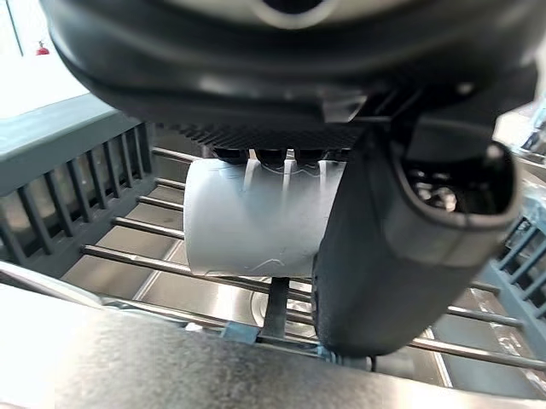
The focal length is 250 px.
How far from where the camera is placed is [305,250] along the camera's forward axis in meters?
0.11

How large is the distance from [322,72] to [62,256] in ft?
0.66

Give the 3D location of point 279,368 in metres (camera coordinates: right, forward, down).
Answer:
(-0.001, 0.063, 0.037)

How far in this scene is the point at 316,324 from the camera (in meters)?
0.09

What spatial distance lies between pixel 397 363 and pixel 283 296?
52mm

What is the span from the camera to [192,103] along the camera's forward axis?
49mm

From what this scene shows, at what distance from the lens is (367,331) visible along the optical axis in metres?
0.07

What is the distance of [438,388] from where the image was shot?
0.07m

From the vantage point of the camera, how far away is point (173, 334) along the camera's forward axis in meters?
0.06

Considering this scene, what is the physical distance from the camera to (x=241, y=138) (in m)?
0.07

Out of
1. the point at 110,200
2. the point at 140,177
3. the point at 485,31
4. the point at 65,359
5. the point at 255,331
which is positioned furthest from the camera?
the point at 140,177

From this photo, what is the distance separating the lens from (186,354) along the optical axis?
0.06 metres

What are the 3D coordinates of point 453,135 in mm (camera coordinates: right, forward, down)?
(30, 45, -15)

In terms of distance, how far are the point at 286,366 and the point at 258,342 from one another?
0.102ft

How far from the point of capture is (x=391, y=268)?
0.174 ft

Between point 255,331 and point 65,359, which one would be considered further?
point 255,331

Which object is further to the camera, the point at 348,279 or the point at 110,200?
the point at 110,200

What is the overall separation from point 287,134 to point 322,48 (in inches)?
0.93

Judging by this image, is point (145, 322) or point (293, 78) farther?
point (145, 322)

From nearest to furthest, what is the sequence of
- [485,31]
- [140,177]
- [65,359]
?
1. [485,31]
2. [65,359]
3. [140,177]

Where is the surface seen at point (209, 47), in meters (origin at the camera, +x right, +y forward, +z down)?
(-0.012, 0.041, -0.028)

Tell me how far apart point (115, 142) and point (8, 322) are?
0.18 metres

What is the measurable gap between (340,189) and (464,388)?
0.18 m
